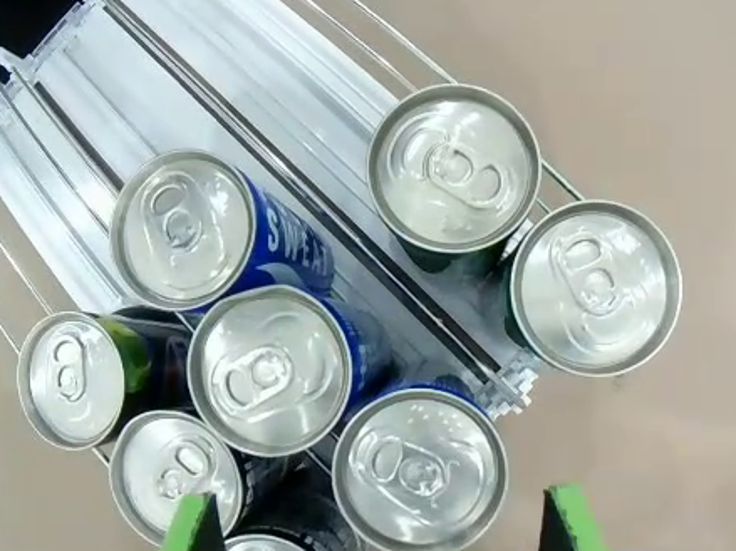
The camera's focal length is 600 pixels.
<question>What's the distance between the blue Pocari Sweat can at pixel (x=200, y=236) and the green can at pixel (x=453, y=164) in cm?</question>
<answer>8.1 cm</answer>
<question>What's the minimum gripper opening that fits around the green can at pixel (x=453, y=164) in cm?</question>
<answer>5.2 cm</answer>
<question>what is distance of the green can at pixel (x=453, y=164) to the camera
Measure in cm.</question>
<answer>17.5 cm</answer>
